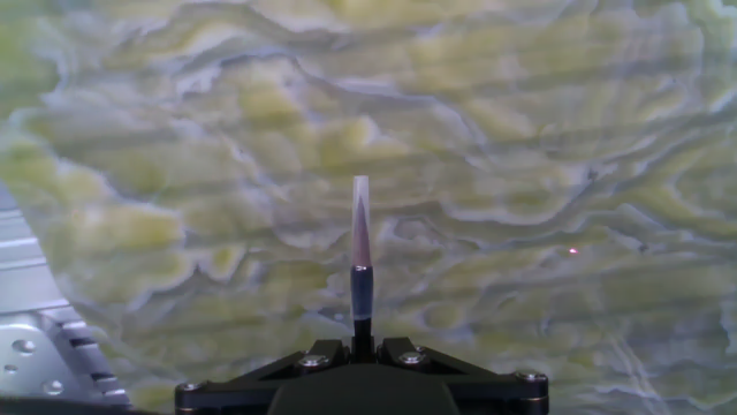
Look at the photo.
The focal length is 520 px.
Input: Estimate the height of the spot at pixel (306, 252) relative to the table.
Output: Measured up from the table, the spot at pixel (306, 252) is at 0.0 cm.
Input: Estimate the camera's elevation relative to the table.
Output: The camera is 28.8 cm above the table.
